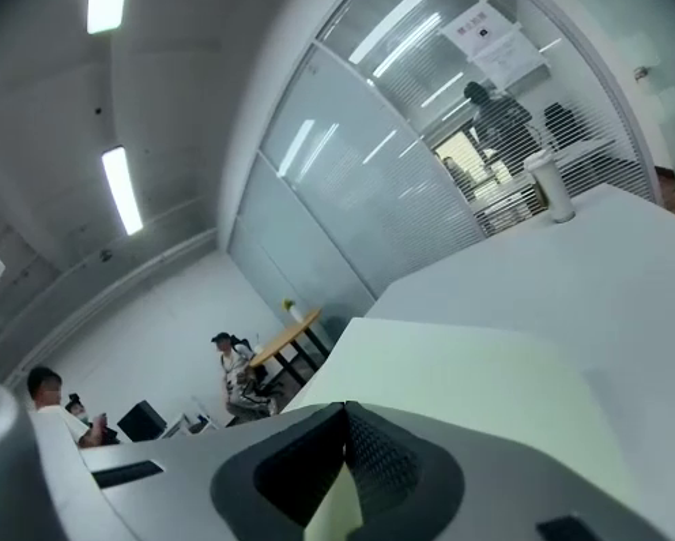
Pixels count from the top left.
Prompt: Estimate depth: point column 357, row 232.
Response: Around 170.7 centimeters.

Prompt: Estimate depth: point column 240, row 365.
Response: Around 226.8 centimeters.

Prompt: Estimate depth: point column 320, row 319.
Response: Around 267.0 centimeters.

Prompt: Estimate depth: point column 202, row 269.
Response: Around 314.2 centimeters.

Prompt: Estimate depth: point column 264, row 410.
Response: Around 213.4 centimeters.

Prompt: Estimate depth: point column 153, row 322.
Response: Around 248.8 centimeters.

